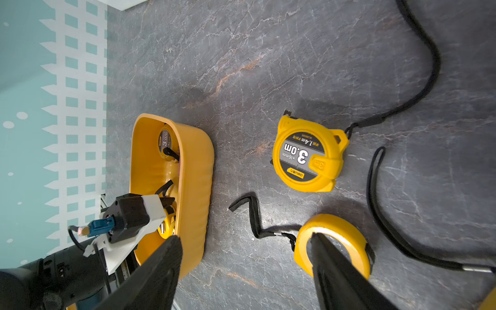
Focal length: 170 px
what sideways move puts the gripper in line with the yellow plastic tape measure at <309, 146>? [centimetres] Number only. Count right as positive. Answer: 5.5
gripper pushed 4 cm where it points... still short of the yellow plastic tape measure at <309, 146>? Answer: yes
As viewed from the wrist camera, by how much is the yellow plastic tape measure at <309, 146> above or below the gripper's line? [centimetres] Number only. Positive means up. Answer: 2.3
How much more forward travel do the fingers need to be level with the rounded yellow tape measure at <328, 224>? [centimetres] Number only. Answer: 4.4
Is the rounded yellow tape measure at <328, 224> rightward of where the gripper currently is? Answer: yes
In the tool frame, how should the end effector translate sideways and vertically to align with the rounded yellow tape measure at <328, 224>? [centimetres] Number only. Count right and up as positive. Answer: (7.0, -3.1)
